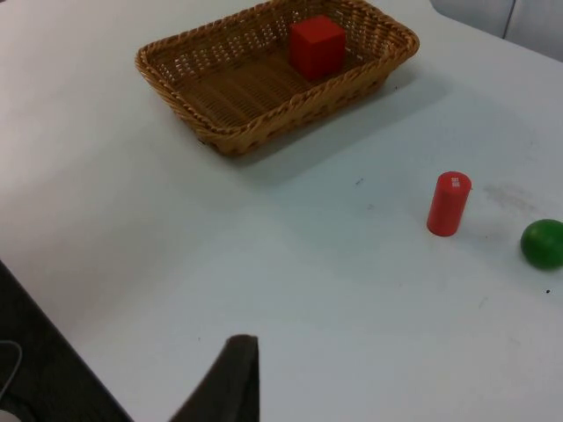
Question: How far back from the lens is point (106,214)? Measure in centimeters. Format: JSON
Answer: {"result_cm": 54.0}

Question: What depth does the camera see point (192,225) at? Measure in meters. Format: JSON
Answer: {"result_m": 0.528}

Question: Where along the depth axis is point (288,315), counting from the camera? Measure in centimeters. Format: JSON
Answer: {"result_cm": 45.8}

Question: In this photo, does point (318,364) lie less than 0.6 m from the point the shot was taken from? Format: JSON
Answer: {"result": true}

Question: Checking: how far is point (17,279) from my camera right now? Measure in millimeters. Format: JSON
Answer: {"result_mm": 489}

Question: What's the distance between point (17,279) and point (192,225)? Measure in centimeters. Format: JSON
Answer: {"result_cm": 16.3}

